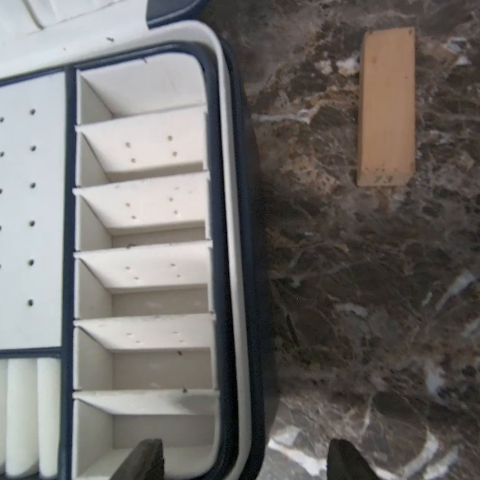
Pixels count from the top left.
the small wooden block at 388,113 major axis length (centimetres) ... 7.6
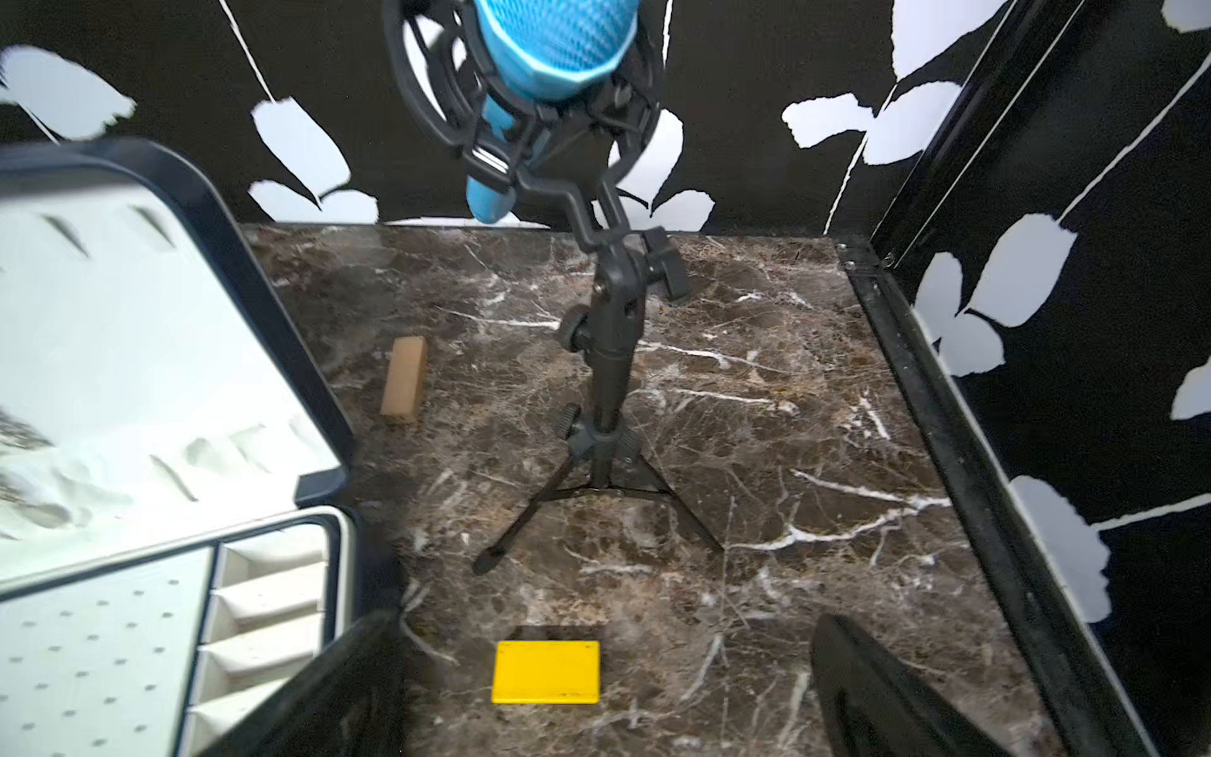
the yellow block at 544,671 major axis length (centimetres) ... 6.0
